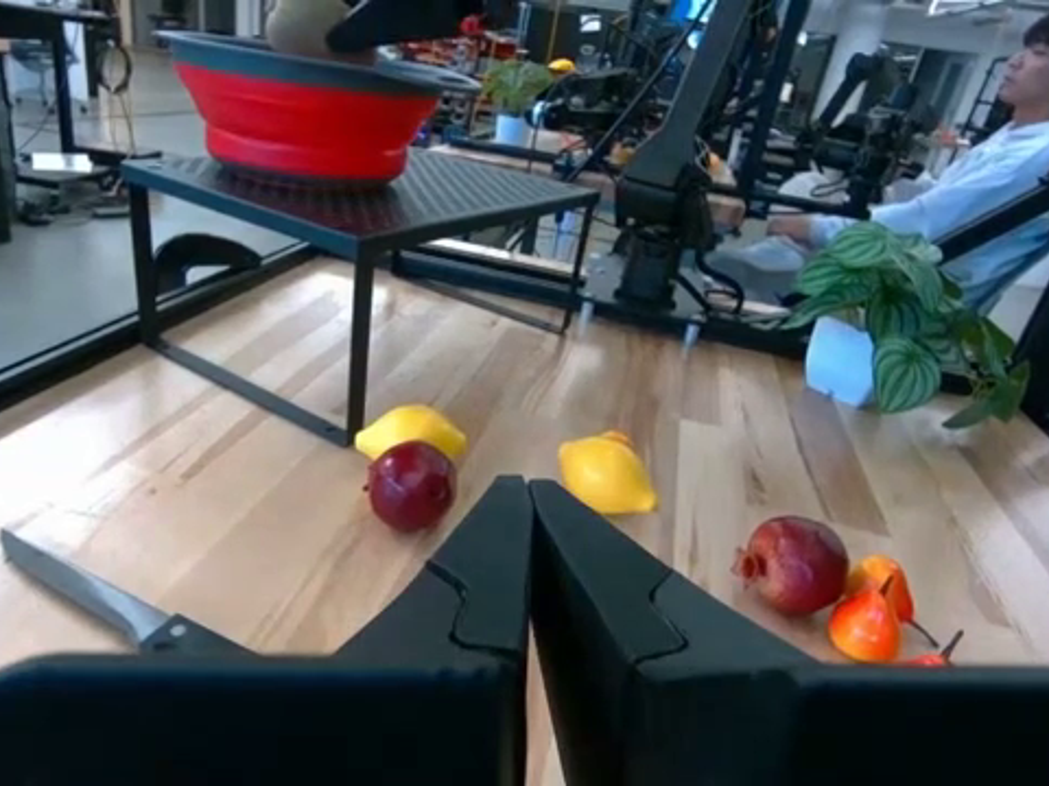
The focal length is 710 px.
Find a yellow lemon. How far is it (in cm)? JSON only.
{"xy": [411, 422], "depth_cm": 42.3}
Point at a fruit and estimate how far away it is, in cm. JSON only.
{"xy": [794, 560], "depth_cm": 35.1}
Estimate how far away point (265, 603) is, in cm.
32.2
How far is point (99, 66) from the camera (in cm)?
418.4
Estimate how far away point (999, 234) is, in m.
0.63
